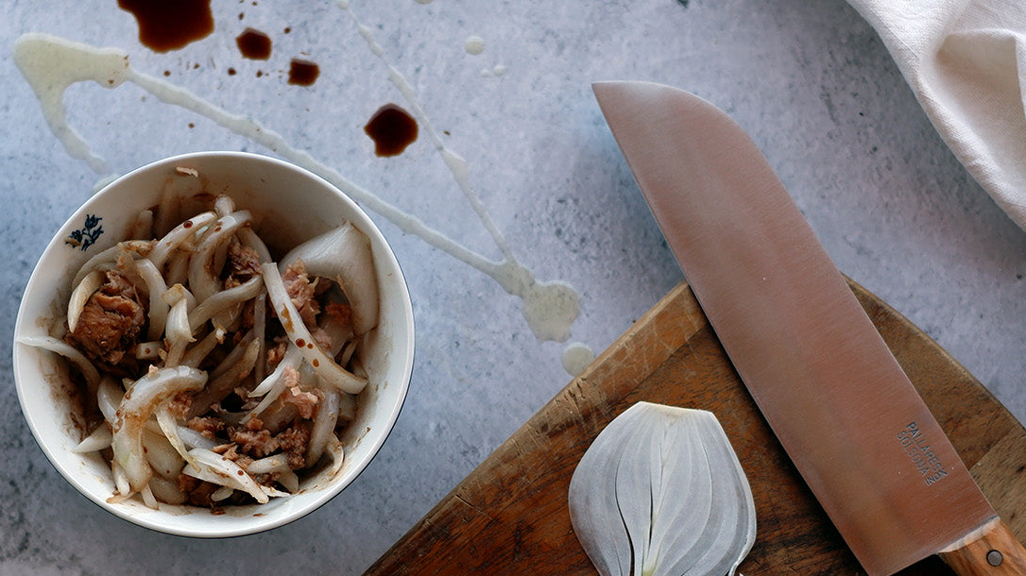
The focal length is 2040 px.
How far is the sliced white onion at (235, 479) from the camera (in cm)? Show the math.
Edges: (187, 458), (284, 496)
True size ≈ 3.0 cm
Apparent size = √((284 - 187)² + (496 - 458)²) = 104 px
Depth = focal length · true size / apparent size = 2040 · 3.0 / 104 = 58.8 cm
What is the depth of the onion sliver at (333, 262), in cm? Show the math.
Edges: (289, 251), (377, 323)
True size ≈ 3.3 cm
Apparent size = √((377 - 289)² + (323 - 251)²) = 114 px
Depth = focal length · true size / apparent size = 2040 · 3.3 / 114 = 59.1 cm
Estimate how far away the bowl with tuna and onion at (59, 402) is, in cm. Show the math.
Edges: (11, 352), (414, 352)
True size ≈ 11.7 cm
Apparent size = 414 - 11 = 403 px
Depth = focal length · true size / apparent size = 2040 · 11.7 / 403 = 59.2 cm
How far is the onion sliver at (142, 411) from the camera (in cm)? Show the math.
Edges: (199, 369), (130, 490)
True size ≈ 4.0 cm
Apparent size = √((199 - 130)² + (490 - 369)²) = 139 px
Depth = focal length · true size / apparent size = 2040 · 4.0 / 139 = 58.7 cm
